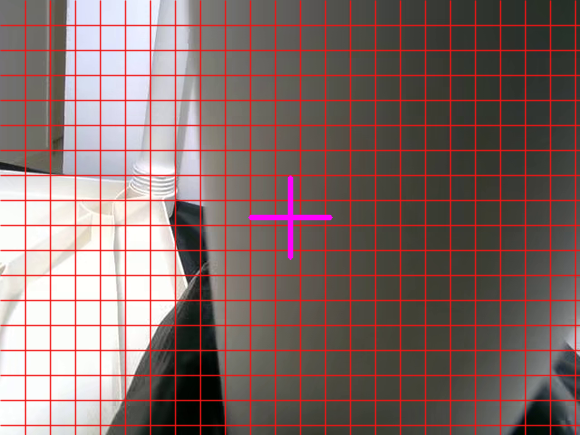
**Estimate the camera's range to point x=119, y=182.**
41.7 cm from the camera.

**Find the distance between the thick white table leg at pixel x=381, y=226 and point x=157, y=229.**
My estimate is 43.1 cm.

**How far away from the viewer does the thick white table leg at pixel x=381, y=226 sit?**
Depth: 5.2 cm.

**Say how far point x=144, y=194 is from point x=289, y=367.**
Roughly 42.7 cm.

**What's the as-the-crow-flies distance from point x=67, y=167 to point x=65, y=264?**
I'd say 14.4 cm.

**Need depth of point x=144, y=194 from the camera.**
The camera is 45.0 cm from point x=144, y=194.

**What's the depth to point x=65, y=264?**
Around 34.9 cm.

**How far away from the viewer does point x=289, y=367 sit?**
Roughly 6.3 cm from the viewpoint.

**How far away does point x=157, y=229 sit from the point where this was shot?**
Roughly 44.7 cm.

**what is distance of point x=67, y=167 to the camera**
Depth: 43.7 cm.

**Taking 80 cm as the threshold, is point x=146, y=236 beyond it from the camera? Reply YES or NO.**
NO

